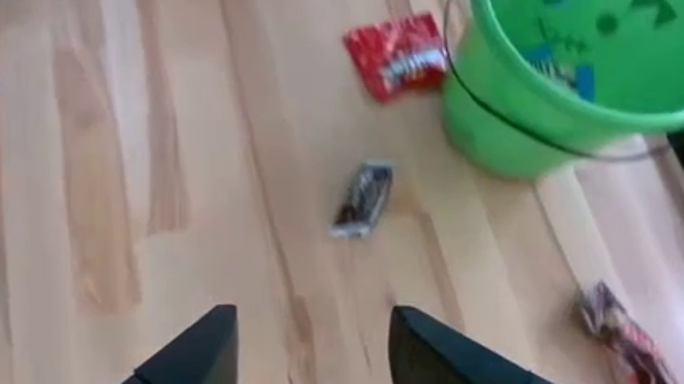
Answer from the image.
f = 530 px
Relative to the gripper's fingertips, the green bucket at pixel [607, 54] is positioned 23.4 cm to the right, 5.2 cm up and 32.1 cm forward.
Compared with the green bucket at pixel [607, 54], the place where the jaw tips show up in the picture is lower.
